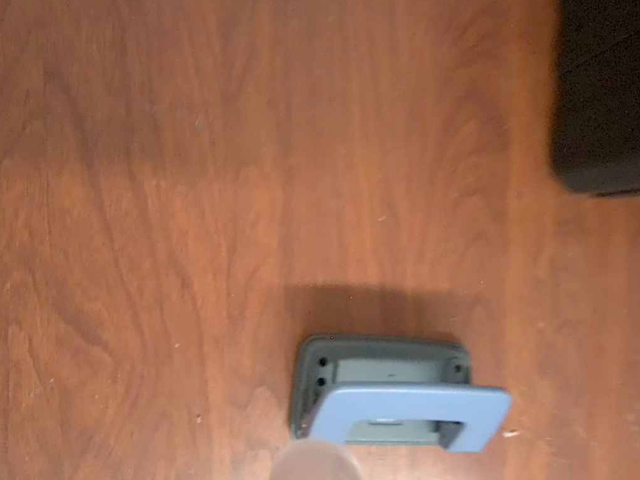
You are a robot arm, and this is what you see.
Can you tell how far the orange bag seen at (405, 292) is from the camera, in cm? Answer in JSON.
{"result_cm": null}

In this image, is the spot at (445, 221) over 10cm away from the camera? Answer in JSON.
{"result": true}

